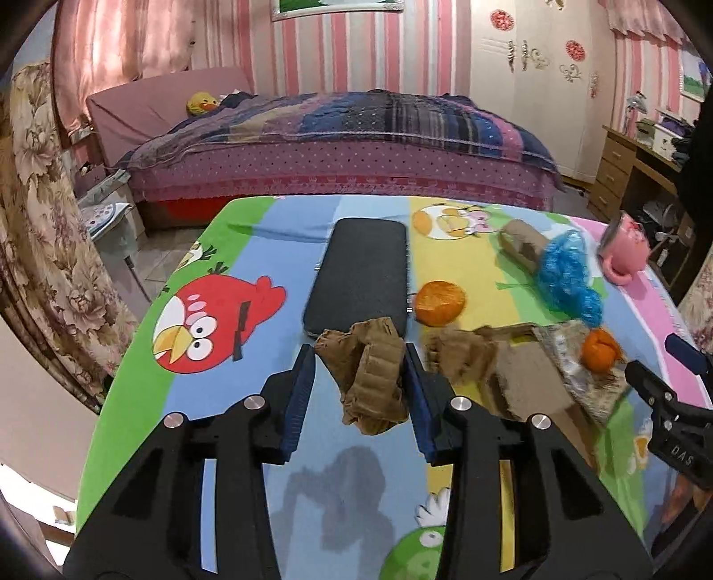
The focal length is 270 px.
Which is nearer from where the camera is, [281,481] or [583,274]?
[281,481]

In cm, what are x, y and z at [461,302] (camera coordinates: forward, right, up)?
(20.5, 8.2, -1.5)

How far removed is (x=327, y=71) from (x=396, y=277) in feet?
9.579

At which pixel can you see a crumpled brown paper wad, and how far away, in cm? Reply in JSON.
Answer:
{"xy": [372, 379], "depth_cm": 10.0}

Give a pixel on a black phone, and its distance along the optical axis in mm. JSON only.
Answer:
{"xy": [359, 277], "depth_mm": 234}

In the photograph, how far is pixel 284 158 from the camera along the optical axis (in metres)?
0.953

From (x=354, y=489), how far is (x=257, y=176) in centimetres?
111.6

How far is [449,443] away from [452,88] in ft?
9.967

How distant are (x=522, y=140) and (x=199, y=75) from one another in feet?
8.024

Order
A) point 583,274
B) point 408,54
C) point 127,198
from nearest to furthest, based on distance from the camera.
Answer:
point 583,274, point 127,198, point 408,54

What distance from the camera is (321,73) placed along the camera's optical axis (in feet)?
7.213

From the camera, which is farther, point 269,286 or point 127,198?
point 127,198

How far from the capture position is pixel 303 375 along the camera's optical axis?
0.095 metres

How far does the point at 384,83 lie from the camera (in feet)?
7.276

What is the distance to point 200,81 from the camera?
1579mm

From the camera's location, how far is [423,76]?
2.113 metres

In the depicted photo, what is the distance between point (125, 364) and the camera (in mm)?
177

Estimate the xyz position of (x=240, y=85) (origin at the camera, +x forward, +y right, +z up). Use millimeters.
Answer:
(2122, -1201, 2048)

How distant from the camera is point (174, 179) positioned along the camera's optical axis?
103.2cm

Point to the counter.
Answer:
(223, 402)
